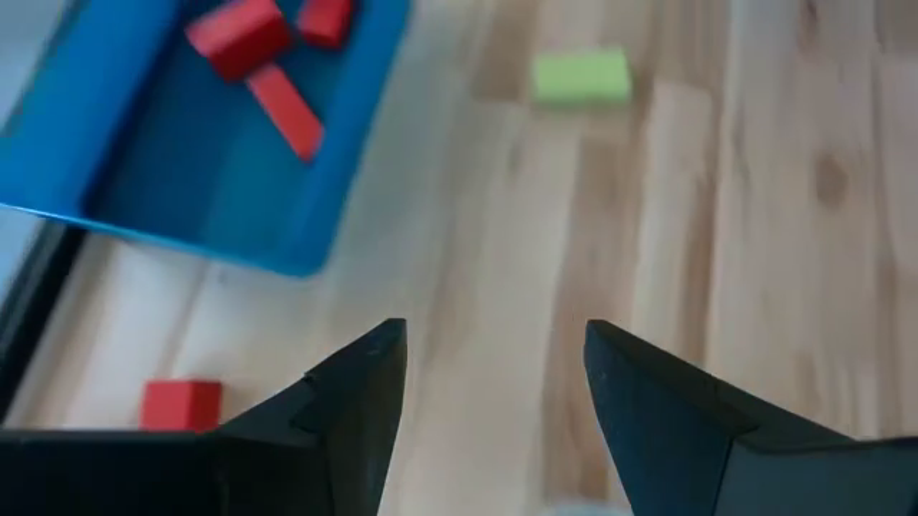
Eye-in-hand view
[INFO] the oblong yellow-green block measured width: 3 cm
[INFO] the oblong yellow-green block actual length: 6 cm
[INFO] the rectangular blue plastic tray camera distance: 33 cm
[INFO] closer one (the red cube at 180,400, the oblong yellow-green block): the red cube
